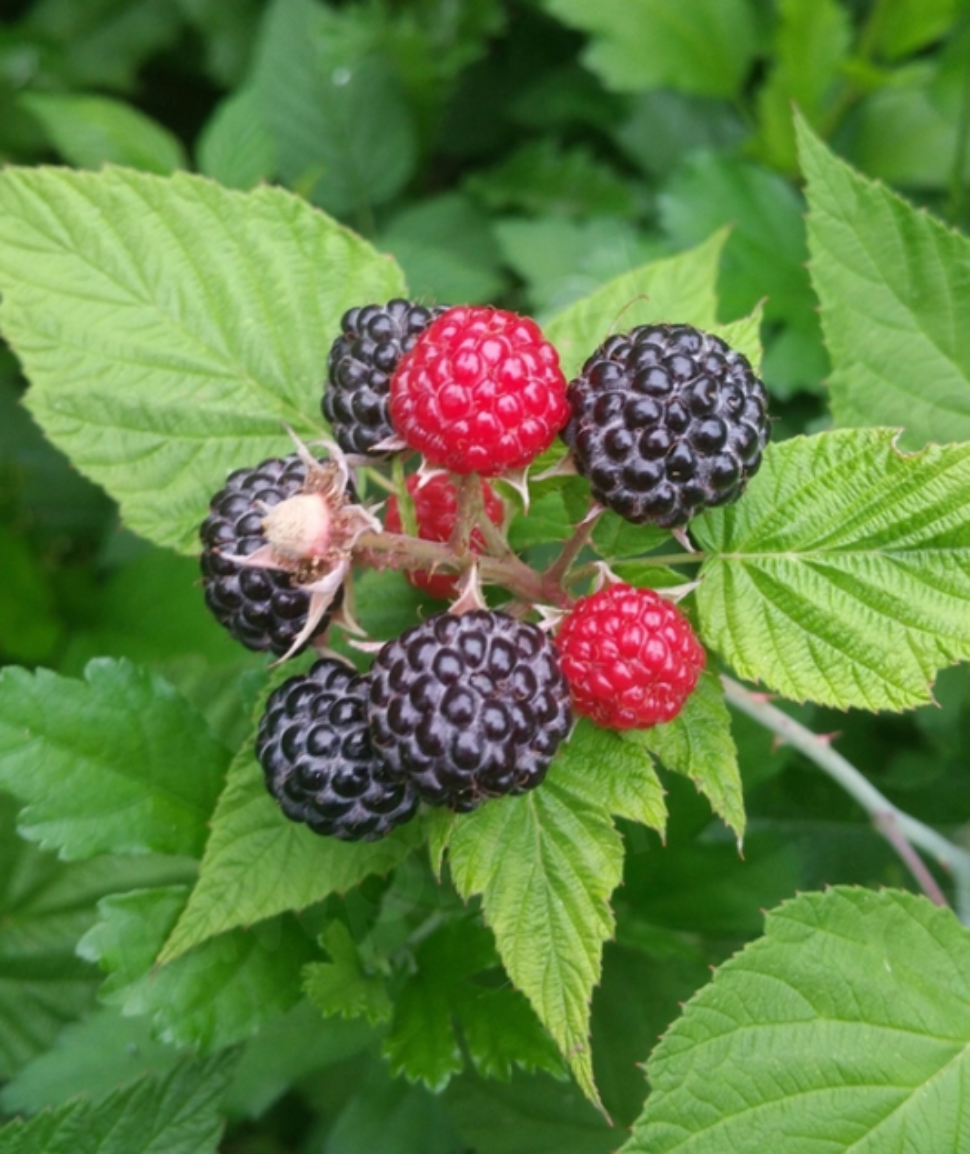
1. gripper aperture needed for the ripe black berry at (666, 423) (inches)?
0.5 inches
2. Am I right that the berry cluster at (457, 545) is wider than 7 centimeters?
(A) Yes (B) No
(B)
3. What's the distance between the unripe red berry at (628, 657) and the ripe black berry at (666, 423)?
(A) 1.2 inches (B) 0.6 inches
(B)
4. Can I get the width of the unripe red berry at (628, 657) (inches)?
0.4 inches
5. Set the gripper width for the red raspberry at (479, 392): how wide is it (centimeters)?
1.2 centimeters
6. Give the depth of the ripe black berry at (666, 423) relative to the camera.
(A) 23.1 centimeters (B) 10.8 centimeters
(B)
